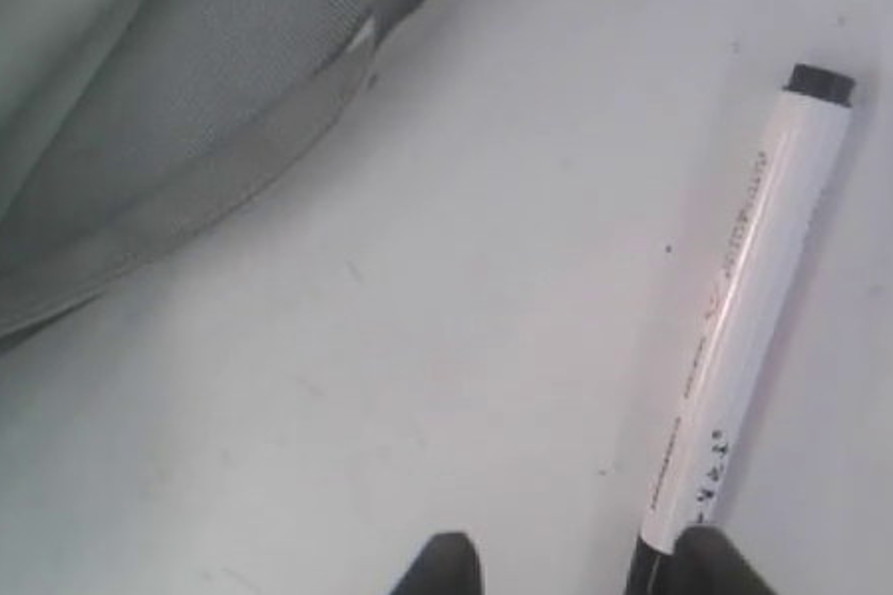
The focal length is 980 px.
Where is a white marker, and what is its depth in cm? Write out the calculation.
Position in the image: (740, 315)
Opposite edges: (691, 365), (755, 387)
Apparent size = sqrt((755 - 691)**2 + (387 - 365)**2) = 68 px
Physical size ~ 1.5 cm
Depth = focal length * physical size / apparent size = 980 * 1.5 / 68 = 21.6 cm
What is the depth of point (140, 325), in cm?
23.9
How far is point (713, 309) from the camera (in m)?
0.215
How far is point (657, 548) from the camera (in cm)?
22.1
